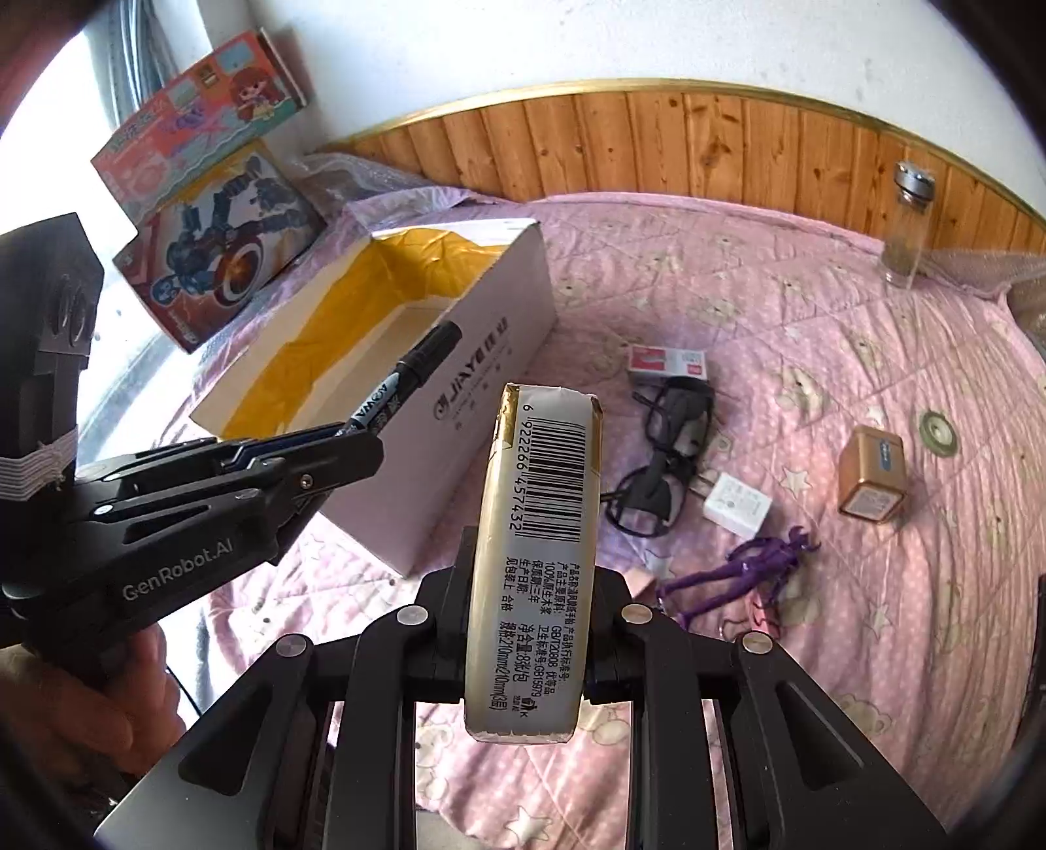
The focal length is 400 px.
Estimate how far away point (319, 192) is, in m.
0.747
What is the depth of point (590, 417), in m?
0.087
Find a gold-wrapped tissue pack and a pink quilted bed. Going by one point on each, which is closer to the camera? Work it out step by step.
Gold-wrapped tissue pack: at (537, 556), depth ≈ 7.6 cm
Pink quilted bed: at (817, 340), depth ≈ 32.6 cm
Compare the depths: 7.6 < 32.6
Closer to the camera: gold-wrapped tissue pack
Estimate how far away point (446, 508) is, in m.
0.305
